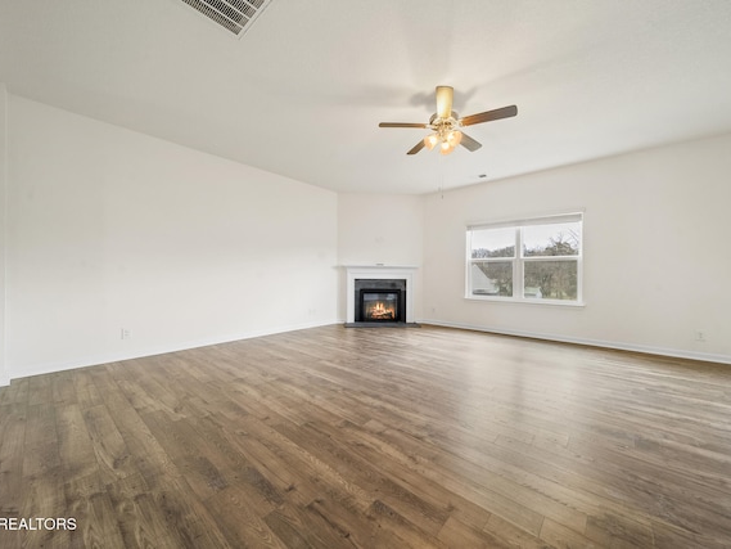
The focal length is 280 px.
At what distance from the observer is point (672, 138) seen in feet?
11.1

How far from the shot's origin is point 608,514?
1245 mm

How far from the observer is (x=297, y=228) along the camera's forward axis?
5327 mm

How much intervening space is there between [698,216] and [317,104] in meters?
4.80

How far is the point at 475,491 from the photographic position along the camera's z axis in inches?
54.2

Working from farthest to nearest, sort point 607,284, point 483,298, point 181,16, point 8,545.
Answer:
point 483,298 → point 607,284 → point 181,16 → point 8,545

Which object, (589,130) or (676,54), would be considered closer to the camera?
(676,54)

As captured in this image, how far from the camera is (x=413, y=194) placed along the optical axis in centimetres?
612

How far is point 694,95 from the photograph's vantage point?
8.41 feet

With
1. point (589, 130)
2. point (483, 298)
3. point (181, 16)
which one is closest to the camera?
point (181, 16)

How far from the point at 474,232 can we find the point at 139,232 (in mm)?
5337

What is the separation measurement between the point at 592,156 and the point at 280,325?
18.1 feet

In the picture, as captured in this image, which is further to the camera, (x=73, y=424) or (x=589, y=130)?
(x=589, y=130)

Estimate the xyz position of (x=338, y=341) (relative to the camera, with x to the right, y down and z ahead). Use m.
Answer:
(-0.41, 1.05, 4.45)

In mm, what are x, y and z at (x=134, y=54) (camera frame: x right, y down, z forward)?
(-1824, -1738, 2278)

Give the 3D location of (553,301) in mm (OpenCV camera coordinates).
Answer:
(3066, 439, 4542)

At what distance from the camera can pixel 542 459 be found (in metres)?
1.62

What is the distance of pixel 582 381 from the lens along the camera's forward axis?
9.21 ft

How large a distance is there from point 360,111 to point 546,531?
3.38 metres

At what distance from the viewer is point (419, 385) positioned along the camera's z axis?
2.72 m

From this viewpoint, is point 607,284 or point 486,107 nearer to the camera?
point 486,107

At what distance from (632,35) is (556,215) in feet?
9.58

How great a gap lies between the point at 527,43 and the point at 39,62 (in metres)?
3.89
